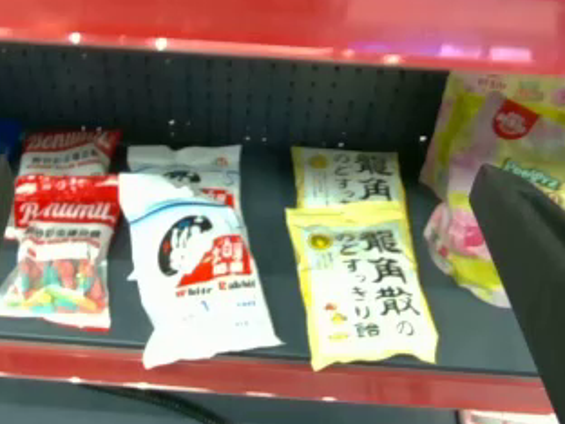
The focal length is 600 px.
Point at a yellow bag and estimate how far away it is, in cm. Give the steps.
Location: (370, 316)
Edges: (303, 295), (417, 275)
Apparent span = √((417 − 303)² + (295 − 275)²) = 116 px
True span ≈ 12.3 cm
Depth = focal length × true span / apparent span = 600 × 12.3 / 116 = 63.6 cm
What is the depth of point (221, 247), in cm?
60.7
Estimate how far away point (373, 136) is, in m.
0.731
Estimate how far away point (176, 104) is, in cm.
72.5
